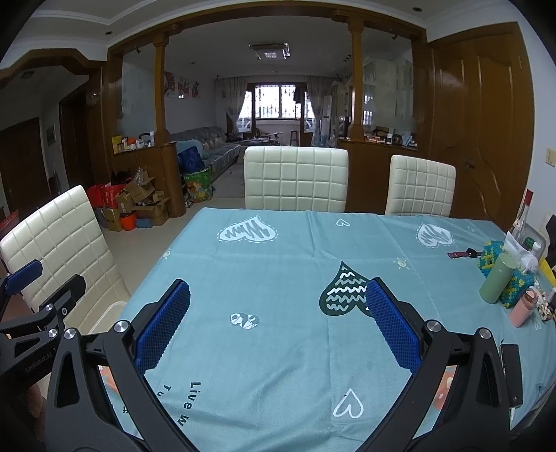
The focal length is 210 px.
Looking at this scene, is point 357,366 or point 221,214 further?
point 221,214

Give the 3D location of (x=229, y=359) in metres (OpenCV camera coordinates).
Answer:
(-0.072, 0.208, 0.274)

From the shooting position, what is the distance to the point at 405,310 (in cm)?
7.9

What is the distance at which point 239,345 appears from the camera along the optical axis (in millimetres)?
298

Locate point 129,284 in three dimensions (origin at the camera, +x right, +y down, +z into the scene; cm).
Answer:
(-117.3, 48.4, 136.0)

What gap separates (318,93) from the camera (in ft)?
15.946

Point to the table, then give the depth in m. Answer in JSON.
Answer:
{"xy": [278, 264], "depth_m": 0.483}

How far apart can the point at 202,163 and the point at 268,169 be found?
7.556 feet

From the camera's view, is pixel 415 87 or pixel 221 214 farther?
pixel 415 87

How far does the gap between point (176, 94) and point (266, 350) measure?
14.568 feet

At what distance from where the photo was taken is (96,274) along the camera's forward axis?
528 millimetres

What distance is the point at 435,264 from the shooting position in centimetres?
45.3

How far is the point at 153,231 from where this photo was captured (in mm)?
2059

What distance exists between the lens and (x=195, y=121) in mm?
4248

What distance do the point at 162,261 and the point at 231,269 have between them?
0.188m

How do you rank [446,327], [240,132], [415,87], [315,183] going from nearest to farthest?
[446,327], [315,183], [415,87], [240,132]

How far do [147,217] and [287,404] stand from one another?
2.447 m

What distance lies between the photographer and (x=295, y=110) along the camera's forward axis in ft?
16.791
